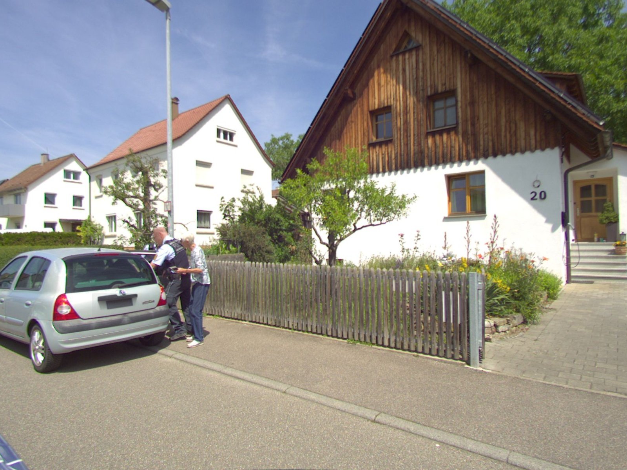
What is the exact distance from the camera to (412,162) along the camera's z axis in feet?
43.2

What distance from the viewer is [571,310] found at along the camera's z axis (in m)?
7.60

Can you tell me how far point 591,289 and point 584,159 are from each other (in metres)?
4.91

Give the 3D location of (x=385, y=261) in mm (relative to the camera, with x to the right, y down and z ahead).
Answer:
(2181, 784, 12073)

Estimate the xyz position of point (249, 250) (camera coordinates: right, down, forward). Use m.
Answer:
(-2.50, 0.57, 15.03)

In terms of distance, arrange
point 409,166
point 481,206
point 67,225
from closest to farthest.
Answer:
point 481,206 → point 409,166 → point 67,225

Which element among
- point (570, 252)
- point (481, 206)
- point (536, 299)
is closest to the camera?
point (536, 299)

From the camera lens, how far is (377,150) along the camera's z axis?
13899 millimetres

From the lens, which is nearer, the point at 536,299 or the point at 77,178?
the point at 536,299

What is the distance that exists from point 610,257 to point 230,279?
37.2ft

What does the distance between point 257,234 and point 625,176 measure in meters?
11.8

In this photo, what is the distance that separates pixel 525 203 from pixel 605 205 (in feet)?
11.6

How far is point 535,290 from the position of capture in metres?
6.62

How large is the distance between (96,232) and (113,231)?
1.64 meters

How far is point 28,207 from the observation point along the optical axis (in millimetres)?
34909

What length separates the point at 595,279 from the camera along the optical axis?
37.2 feet

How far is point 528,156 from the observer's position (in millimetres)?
11208

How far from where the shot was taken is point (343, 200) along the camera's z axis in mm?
7274

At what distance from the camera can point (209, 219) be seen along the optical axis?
79.7 feet

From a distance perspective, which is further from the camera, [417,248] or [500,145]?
[417,248]

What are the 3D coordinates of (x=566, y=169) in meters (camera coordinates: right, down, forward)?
(7.04, -1.79, 11.31)

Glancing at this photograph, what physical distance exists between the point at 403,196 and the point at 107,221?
25.8m

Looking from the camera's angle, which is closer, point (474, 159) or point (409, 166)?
point (474, 159)
